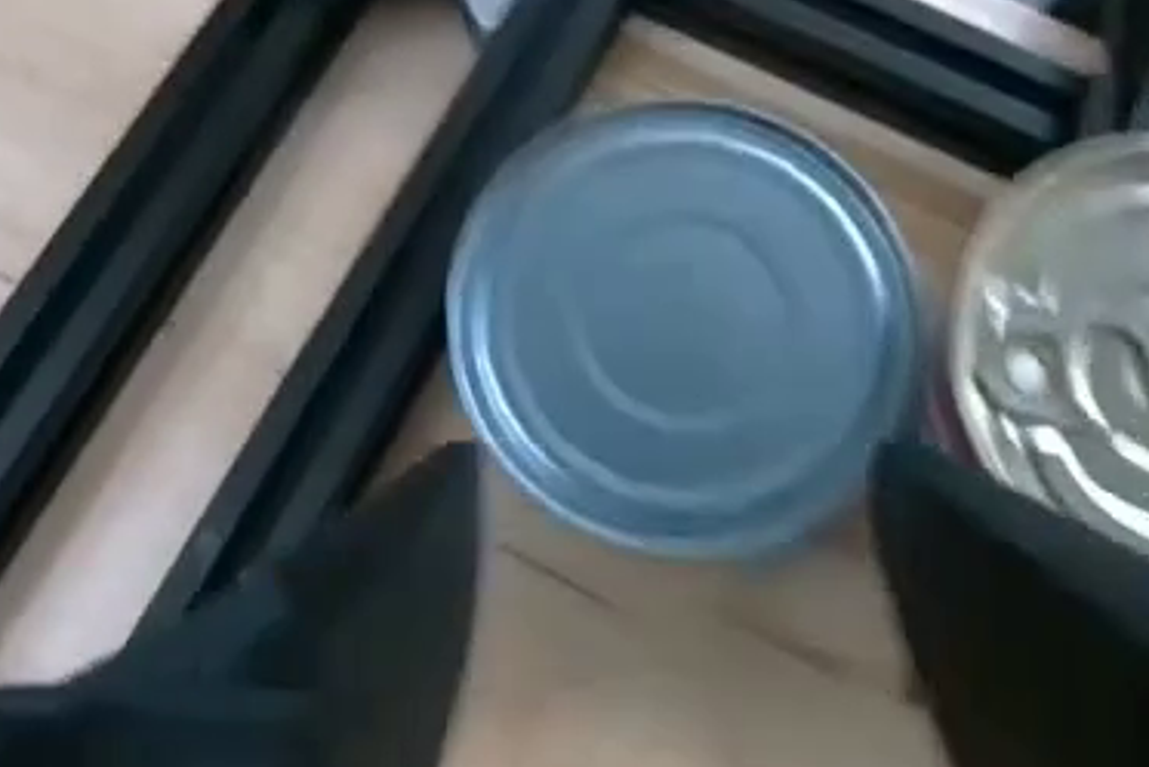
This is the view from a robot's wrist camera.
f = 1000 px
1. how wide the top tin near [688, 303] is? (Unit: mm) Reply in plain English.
About 87 millimetres.
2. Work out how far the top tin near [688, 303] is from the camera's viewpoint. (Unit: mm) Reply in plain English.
The depth is 184 millimetres.
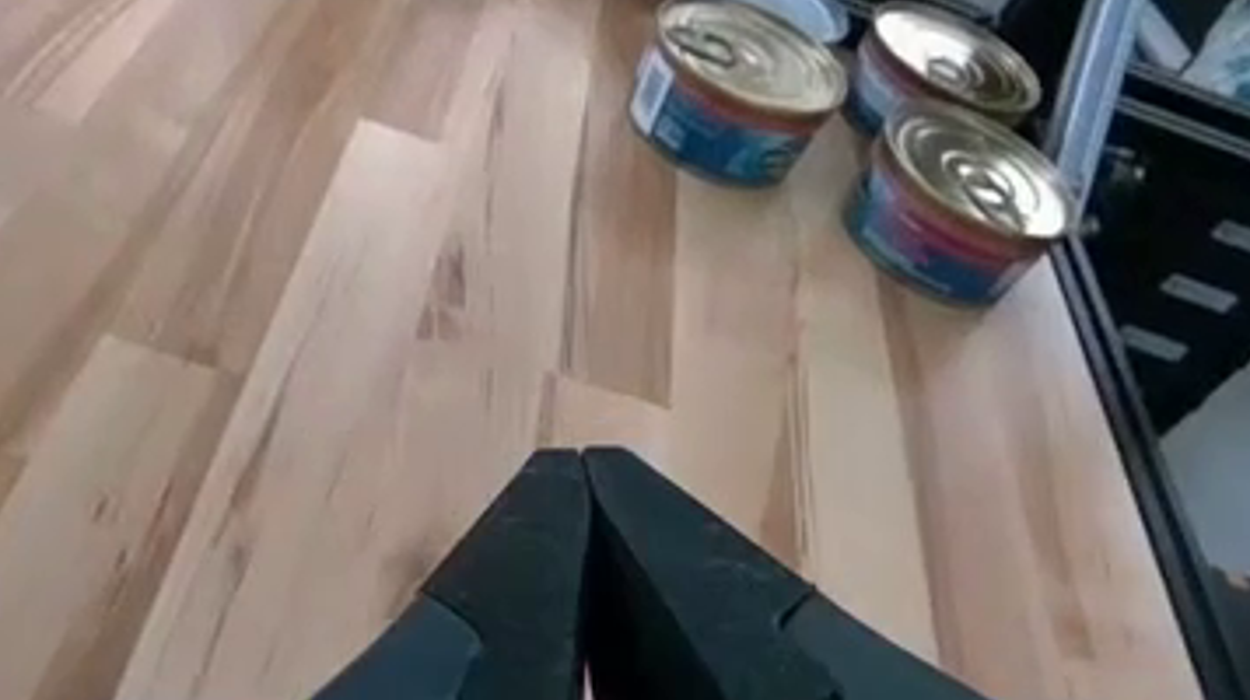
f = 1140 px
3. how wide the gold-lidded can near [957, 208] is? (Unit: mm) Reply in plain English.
About 76 millimetres.
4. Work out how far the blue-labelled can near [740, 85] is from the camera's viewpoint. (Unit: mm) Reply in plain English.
The depth is 463 millimetres.
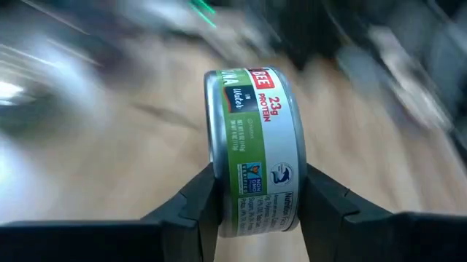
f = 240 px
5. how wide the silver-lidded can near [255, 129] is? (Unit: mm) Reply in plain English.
About 35 millimetres.
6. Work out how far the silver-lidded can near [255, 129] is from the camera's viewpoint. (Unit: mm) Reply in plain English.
The depth is 84 millimetres.
